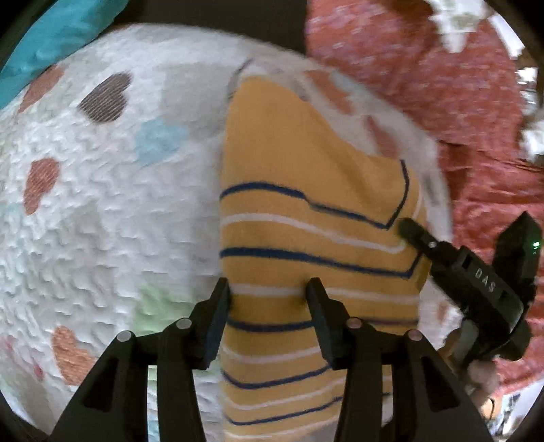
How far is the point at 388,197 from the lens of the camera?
0.18 m

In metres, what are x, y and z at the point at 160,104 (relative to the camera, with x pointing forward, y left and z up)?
(0.173, 0.118, 0.132)

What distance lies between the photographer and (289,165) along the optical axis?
147mm

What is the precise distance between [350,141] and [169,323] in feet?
0.99

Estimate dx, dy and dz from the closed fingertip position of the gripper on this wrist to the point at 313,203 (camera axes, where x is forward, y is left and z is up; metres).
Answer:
(0.016, -0.031, 0.052)

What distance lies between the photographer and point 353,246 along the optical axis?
154 mm

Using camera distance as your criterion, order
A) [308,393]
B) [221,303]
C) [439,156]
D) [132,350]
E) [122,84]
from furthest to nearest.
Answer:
[439,156], [122,84], [308,393], [221,303], [132,350]

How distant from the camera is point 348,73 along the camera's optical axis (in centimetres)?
31.3

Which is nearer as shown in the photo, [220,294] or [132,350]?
[132,350]

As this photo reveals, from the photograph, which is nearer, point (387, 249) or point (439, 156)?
point (387, 249)

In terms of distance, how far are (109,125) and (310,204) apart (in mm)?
216

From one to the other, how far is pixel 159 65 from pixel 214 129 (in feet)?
0.45

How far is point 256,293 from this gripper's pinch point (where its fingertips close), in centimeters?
1.7

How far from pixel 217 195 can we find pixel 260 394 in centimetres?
16.1

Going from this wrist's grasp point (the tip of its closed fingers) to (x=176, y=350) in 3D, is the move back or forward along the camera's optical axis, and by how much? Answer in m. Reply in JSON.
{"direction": "back", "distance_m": 0.072}

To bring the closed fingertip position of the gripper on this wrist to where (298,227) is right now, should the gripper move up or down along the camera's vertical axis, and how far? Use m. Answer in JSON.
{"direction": "up", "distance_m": 0.034}

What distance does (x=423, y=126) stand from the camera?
0.39 metres

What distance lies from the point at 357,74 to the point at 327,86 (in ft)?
0.38

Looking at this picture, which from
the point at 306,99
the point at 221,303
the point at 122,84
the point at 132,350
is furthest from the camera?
the point at 306,99

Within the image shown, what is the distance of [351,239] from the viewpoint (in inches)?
6.10

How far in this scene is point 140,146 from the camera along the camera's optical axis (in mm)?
160

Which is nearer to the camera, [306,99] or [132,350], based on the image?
[132,350]

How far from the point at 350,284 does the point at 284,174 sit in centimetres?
9.5

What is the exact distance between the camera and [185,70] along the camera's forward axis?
0.19 metres

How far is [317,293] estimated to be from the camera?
4.01 inches

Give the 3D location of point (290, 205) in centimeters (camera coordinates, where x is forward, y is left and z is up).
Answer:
(13.6, -1.3, 1.4)

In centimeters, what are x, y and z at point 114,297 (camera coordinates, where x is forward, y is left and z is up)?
(12.8, 12.7, -5.7)
